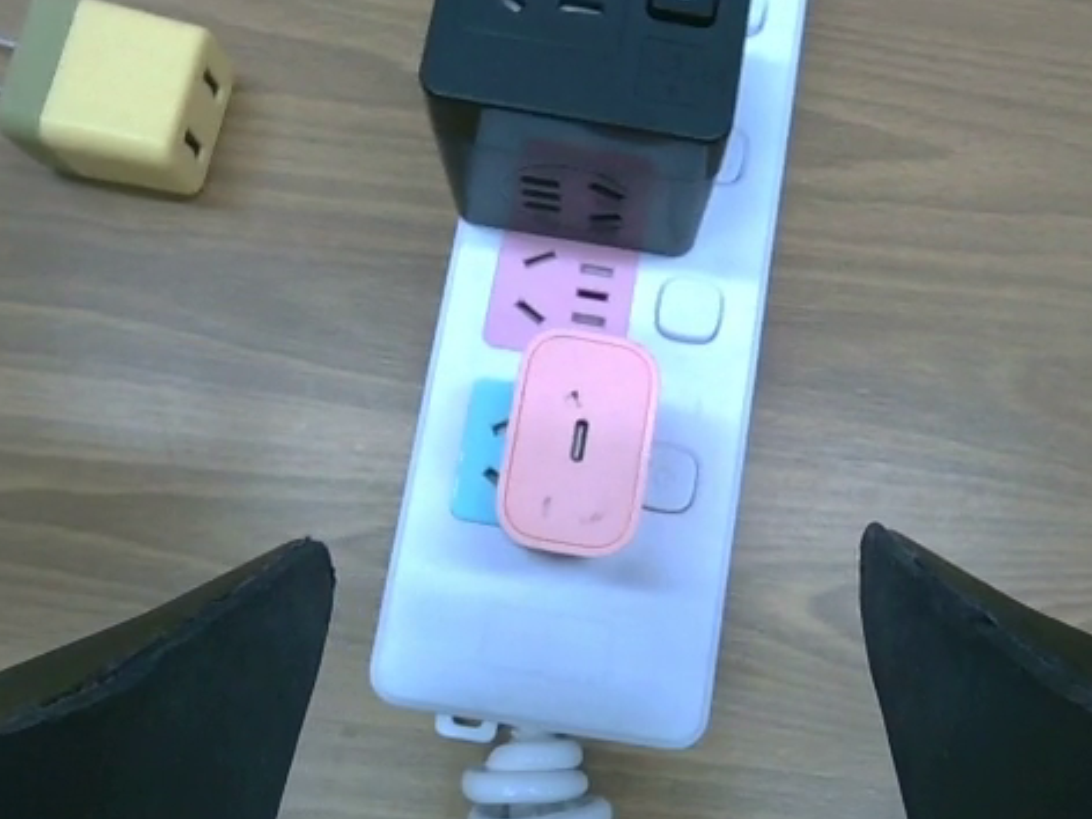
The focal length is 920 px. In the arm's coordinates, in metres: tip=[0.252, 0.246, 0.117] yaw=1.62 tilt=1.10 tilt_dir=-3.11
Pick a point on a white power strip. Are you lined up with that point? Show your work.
White power strip: pixel (498, 630)
Where the gripper would land if lowered vertically: (591, 583)
Gap right in the image ≈ -0.021 m
Gap up in the image ≈ -0.011 m
Image right, in the arm's axes = (cos(yaw), sin(yaw)) = (cos(1.62), sin(1.62)) = (-0.049, 0.999)
Image up, in the arm's axes = (-sin(yaw), cos(yaw)) = (-0.999, -0.049)
Move = gap right · image right + gap up · image up = -0.021 · (-0.049, 0.999) + (-0.011) · (-0.999, -0.049) = (0.012, -0.020) m
Goal = tip + move = (0.252, 0.246) + (0.012, -0.020) = (0.264, 0.226) m
Length of the move = √(0.012² + (-0.020)²) = 0.023 m
Lined up (within 0.02 m)? 0.023 ≥ 0.02, so no
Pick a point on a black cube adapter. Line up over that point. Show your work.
Black cube adapter: pixel (581, 63)
Where the gripper would land if lowered vertically: (591, 583)
Gap right in the image ≈ -0.002 m
Gap up in the image ≈ 0.091 m
Image right, in the arm's axes = (cos(yaw), sin(yaw)) = (cos(1.62), sin(1.62)) = (-0.049, 0.999)
Image up, in the arm's axes = (-sin(yaw), cos(yaw)) = (-0.999, -0.049)
Move = gap right · image right + gap up · image up = -0.002 · (-0.049, 0.999) + 0.091 · (-0.999, -0.049) = (-0.091, -0.006) m
Goal = tip + move = (0.252, 0.246) + (-0.091, -0.006) = (0.161, 0.240) m
Length of the move = √((-0.091)² + (-0.006)²) = 0.091 m
Lined up to begin with (within 0.02 m)? 0.091 ≥ 0.02, so no
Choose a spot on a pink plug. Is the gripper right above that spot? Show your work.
Pink plug: pixel (581, 426)
Where the gripper would land if lowered vertically: (591, 583)
Gap right in the image ≈ -0.002 m
Gap up in the image ≈ 0.027 m
Image right, in the arm's axes = (cos(yaw), sin(yaw)) = (cos(1.62), sin(1.62)) = (-0.049, 0.999)
Image up, in the arm's axes = (-sin(yaw), cos(yaw)) = (-0.999, -0.049)
Move = gap right · image right + gap up · image up = -0.002 · (-0.049, 0.999) + 0.027 · (-0.999, -0.049) = (-0.027, -0.003) m
Goal = tip + move = (0.252, 0.246) + (-0.027, -0.003) = (0.225, 0.243) m
Length of the move = √((-0.027)² + (-0.003)²) = 0.027 m
Lined up (within 0.02 m)? 0.027 ≥ 0.02, so no
